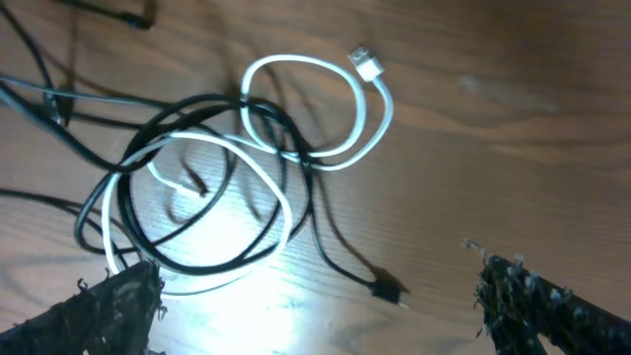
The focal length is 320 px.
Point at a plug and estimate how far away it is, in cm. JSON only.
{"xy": [369, 68], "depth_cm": 25.2}
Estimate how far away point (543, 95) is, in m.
0.257
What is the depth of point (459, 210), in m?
0.280
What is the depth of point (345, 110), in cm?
26.3
